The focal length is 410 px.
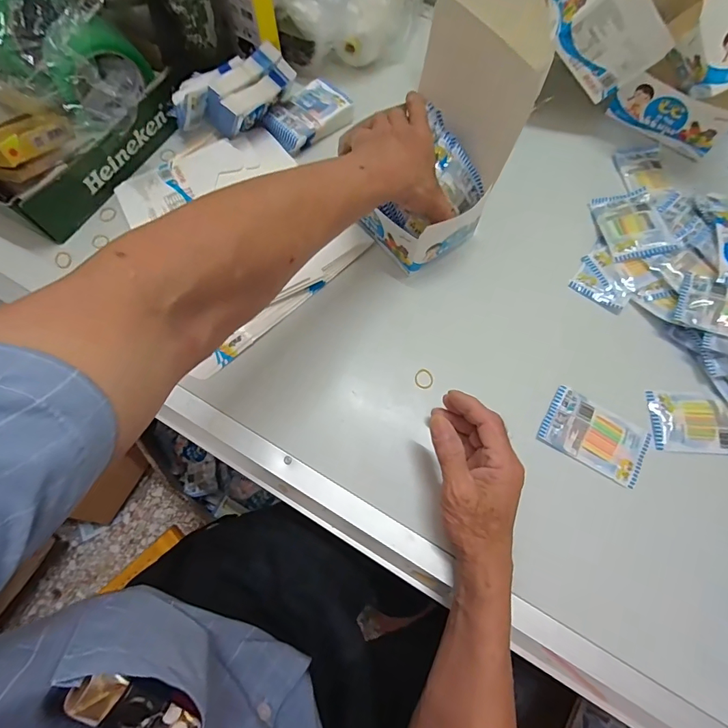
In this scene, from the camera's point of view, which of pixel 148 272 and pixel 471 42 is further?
pixel 471 42

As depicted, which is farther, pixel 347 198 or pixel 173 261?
pixel 347 198

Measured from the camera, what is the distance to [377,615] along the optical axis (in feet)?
3.080

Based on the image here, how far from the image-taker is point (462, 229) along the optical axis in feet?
1.487

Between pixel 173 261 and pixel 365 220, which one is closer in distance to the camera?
pixel 173 261

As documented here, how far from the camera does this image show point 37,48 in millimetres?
412

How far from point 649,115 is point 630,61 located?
0.099 meters

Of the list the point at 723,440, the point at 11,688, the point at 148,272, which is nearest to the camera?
the point at 11,688

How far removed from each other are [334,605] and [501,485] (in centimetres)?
24.9

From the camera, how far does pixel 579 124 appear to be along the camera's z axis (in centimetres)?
54.8

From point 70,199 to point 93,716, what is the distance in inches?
19.83

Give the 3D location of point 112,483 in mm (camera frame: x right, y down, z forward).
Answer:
(-601, 286, 987)

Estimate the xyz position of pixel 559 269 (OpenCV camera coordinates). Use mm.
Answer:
(246, -119, 520)

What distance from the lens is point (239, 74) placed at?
19.98 inches

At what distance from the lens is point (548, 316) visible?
53.1 centimetres

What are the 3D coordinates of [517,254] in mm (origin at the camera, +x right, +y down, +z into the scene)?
(198, -142, 533)

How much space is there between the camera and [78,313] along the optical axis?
191 mm

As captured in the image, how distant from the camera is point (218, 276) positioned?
0.757ft

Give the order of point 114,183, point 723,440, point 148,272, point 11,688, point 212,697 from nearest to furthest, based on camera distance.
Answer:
1. point 11,688
2. point 148,272
3. point 212,697
4. point 723,440
5. point 114,183

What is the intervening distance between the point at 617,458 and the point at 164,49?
26.70 inches

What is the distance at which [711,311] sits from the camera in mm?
433

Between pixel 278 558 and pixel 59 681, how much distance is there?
1.060 ft

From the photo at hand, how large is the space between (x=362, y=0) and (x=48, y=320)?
1.928 ft
